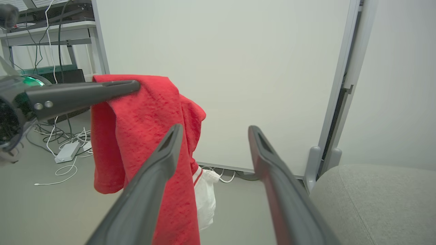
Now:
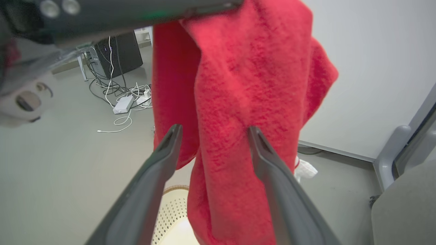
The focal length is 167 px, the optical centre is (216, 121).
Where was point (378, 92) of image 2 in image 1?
[291, 123]
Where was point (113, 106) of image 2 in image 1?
[55, 154]
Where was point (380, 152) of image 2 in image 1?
[305, 170]
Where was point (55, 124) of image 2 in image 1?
out of view
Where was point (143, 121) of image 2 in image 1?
[91, 168]
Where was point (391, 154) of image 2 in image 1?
[313, 170]
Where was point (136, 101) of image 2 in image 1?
[82, 148]
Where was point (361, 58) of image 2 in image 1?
[273, 100]
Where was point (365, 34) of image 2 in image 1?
[272, 83]
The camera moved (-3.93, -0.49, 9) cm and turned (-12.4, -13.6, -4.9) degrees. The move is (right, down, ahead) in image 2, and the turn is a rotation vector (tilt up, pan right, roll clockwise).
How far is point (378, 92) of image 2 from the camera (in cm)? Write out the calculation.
In image 1: (291, 123)
Lens distortion: too large to triangulate
Estimated depth ≈ 48.9 cm
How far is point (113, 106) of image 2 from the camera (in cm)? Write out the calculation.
In image 1: (55, 154)
Lens distortion: too large to triangulate
Estimated depth ≈ 121.8 cm
